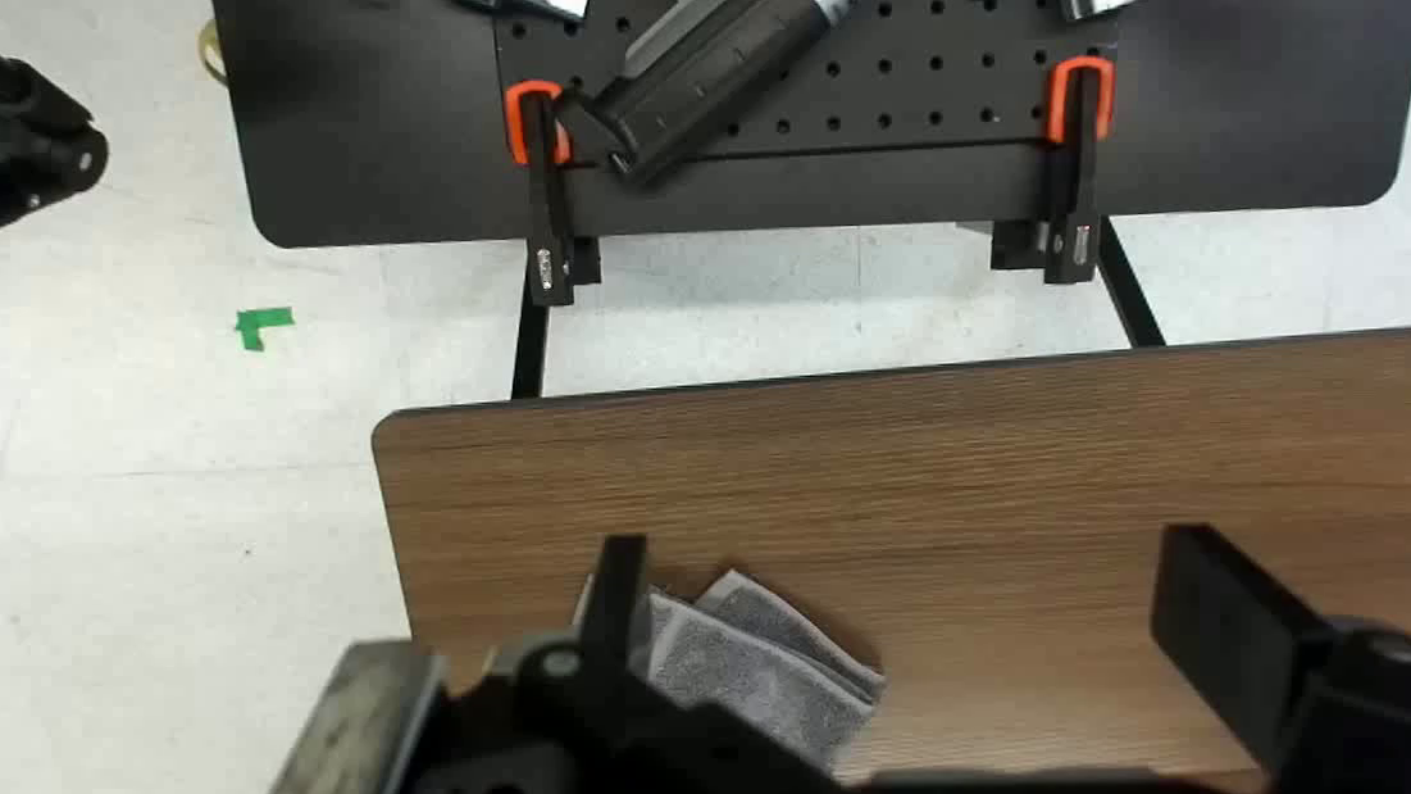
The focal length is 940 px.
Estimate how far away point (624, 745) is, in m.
0.091
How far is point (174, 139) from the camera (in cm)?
113.5
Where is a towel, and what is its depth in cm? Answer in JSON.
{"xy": [749, 671], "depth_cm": 58.5}
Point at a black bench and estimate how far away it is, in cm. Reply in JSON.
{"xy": [403, 164], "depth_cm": 49.7}
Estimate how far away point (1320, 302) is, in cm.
117.0
